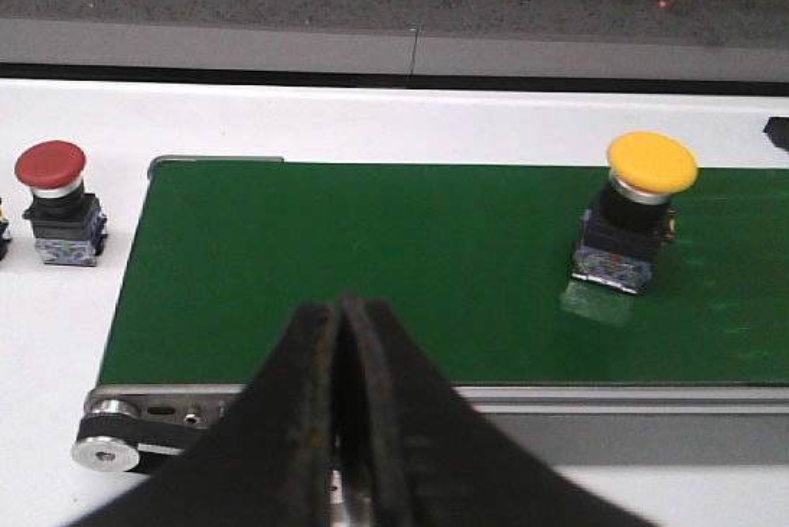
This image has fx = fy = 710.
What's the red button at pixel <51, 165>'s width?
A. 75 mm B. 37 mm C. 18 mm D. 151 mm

B

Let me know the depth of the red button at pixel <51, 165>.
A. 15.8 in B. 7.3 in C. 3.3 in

A

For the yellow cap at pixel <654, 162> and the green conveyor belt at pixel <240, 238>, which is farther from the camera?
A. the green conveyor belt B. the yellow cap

A

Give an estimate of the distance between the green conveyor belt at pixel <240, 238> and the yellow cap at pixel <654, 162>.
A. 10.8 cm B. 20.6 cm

B

